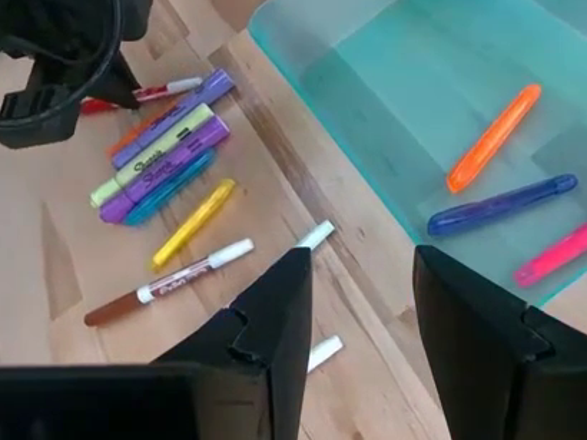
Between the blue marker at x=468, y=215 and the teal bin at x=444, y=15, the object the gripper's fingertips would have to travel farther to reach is the teal bin.
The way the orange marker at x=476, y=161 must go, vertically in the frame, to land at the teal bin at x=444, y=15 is up.
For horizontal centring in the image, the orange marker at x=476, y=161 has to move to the left.
